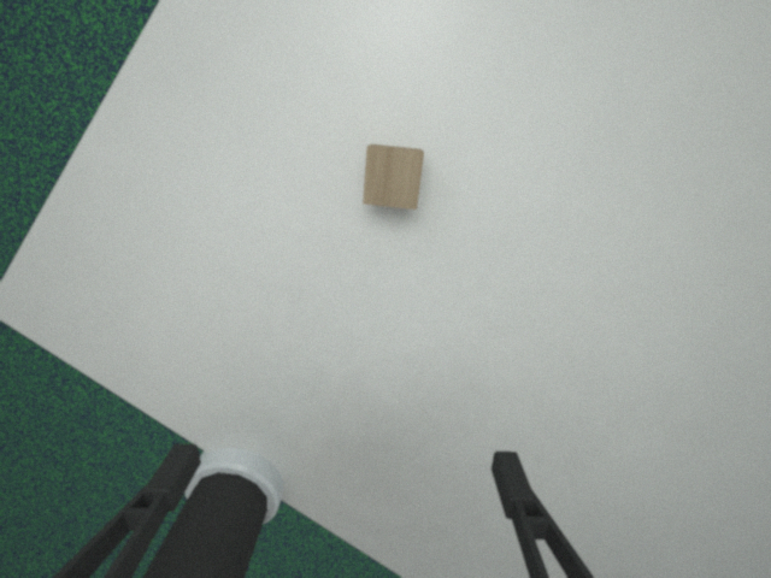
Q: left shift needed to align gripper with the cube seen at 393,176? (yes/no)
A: no
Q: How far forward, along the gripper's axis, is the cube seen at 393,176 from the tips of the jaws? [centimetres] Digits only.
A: 14.1
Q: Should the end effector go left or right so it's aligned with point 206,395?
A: left
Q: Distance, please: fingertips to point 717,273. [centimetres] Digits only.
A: 30.1
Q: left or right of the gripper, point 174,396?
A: left
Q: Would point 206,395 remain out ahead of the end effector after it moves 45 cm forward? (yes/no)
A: no
